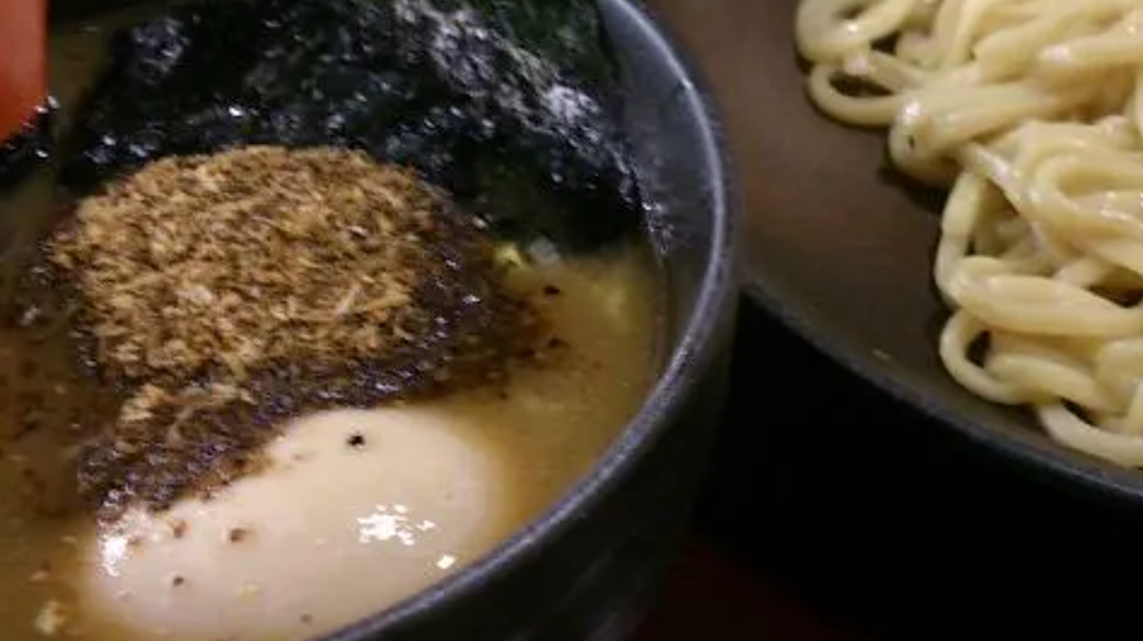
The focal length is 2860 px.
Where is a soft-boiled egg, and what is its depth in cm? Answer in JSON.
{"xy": [307, 533], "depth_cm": 35.5}
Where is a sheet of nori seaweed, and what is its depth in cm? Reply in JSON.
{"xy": [394, 78], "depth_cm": 40.0}
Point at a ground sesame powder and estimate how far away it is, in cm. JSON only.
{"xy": [268, 307], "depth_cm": 37.8}
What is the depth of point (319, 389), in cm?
37.3
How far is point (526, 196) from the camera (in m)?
0.395
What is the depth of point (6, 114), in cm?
39.5
